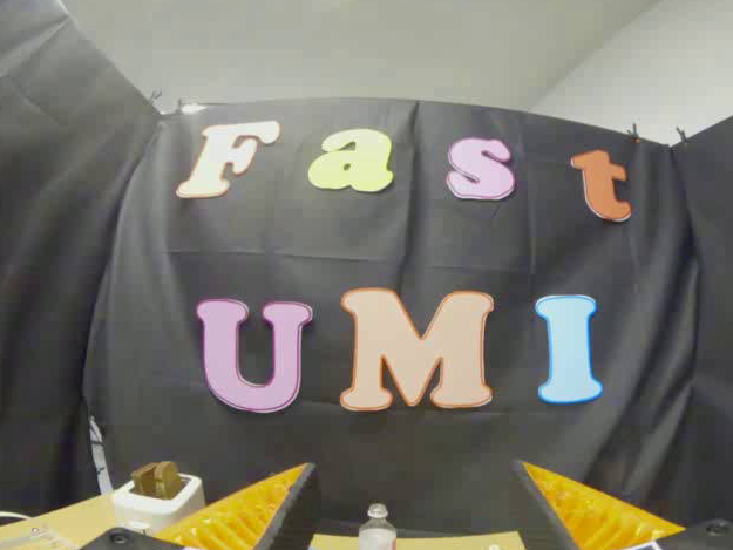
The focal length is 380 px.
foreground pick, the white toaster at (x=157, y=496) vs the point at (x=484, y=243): The white toaster at (x=157, y=496)
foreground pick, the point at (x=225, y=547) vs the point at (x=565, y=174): The point at (x=225, y=547)
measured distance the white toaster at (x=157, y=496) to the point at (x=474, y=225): 102.8cm
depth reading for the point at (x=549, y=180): 106.6cm
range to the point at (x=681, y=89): 111.0cm
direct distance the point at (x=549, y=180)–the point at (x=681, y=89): 109.2cm
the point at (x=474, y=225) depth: 101.0cm
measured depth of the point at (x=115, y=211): 112.9cm
